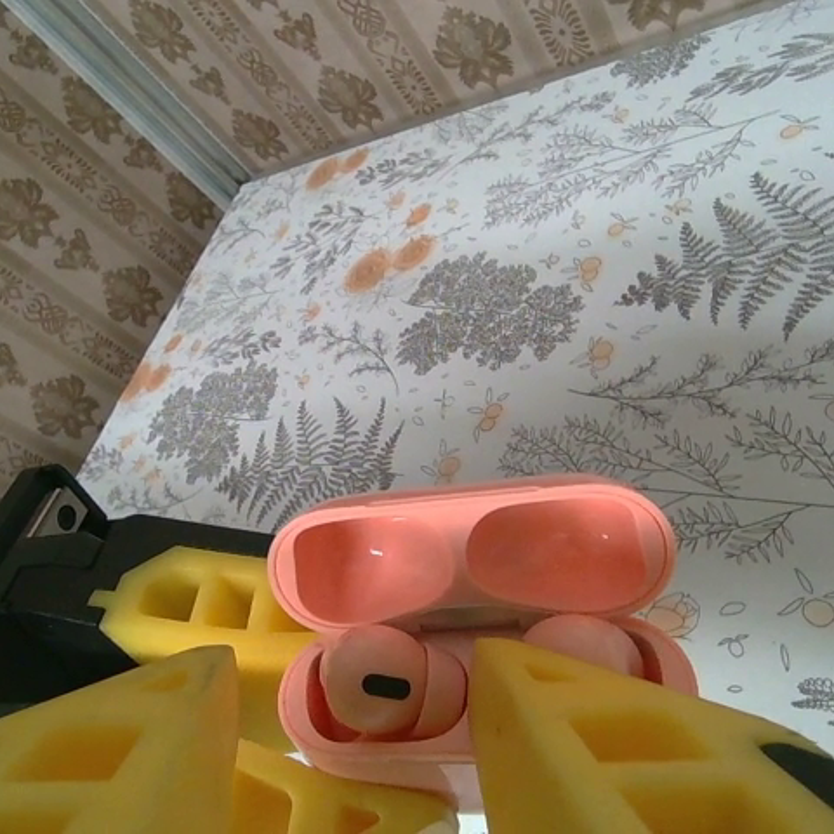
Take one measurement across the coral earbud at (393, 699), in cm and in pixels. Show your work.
Physical size ~ 1.5 cm
Endpoints: (393, 629), (393, 739)
Size in the image = 739 - 629 = 110 px
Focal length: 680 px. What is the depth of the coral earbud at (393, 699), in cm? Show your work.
Depth = focal length * physical size / size in the image = 680 * 1.5 / 110 = 9.3 cm
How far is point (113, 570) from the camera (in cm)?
12.8
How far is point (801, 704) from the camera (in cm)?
21.4
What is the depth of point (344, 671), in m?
0.096
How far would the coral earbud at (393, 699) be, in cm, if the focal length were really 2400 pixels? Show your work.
Depth = focal length * physical size / size in the image = 2400 * 1.5 / 110 = 32.7 cm
